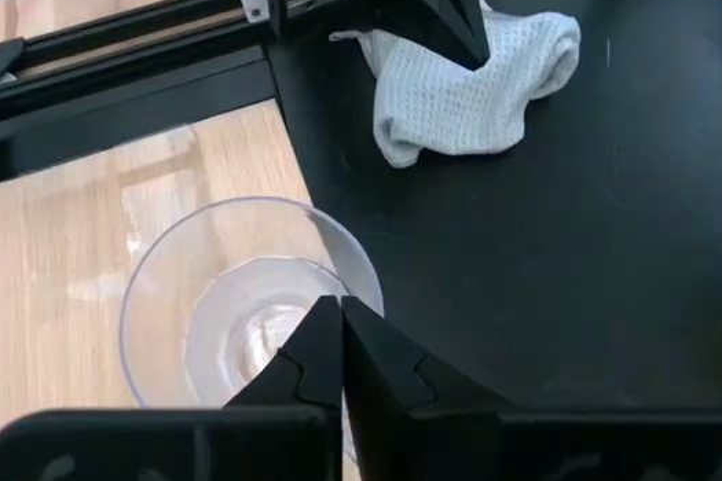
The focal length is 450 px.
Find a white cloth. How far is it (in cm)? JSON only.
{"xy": [450, 107], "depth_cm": 36.8}
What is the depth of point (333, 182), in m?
0.39
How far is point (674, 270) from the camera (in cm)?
33.4
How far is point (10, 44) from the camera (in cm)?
46.9
